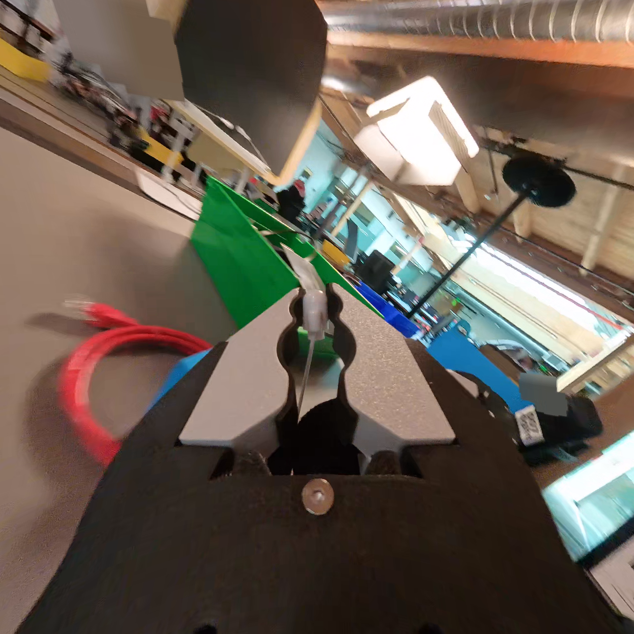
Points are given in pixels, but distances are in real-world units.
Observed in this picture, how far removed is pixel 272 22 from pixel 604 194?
4.68 metres

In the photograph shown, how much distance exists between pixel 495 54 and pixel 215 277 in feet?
10.44

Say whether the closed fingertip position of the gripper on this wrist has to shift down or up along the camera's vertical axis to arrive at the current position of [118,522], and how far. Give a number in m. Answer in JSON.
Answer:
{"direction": "down", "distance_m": 0.056}

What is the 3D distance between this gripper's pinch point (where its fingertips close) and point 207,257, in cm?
29.2

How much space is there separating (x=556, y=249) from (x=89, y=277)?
6.72 metres

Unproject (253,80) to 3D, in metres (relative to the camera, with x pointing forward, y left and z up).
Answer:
(0.550, 0.132, 0.489)

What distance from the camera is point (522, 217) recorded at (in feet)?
15.48

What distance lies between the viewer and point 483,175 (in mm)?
4868

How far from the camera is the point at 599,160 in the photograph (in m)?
2.90

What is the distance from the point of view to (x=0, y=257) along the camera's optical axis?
189 millimetres

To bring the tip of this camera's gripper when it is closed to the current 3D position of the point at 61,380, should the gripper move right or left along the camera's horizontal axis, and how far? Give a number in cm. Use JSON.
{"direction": "left", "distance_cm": 14.0}

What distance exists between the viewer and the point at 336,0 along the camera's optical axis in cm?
285.4

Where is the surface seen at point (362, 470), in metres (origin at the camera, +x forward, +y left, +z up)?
(0.149, -0.025, -0.086)

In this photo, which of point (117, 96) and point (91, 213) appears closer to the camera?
point (91, 213)

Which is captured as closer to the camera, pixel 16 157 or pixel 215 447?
pixel 215 447

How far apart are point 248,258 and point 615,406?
1829mm

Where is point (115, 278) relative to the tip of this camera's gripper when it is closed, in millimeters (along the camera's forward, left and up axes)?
(96, 188, 19)

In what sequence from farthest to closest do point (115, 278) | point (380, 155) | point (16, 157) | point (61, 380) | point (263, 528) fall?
point (380, 155) → point (16, 157) → point (115, 278) → point (61, 380) → point (263, 528)

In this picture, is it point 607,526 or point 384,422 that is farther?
point 607,526

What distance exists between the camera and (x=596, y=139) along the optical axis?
5.685 feet

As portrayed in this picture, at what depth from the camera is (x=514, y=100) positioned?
2.08 metres

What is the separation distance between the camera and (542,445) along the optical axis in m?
0.30

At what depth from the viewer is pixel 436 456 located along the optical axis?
0.06 metres

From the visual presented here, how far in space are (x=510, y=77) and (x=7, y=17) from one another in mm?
3739

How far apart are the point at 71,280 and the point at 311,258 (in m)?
0.36

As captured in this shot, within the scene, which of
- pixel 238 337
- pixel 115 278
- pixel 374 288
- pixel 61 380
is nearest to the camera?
pixel 238 337

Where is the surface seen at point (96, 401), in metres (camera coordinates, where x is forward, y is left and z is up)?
(0.157, 0.130, -0.050)
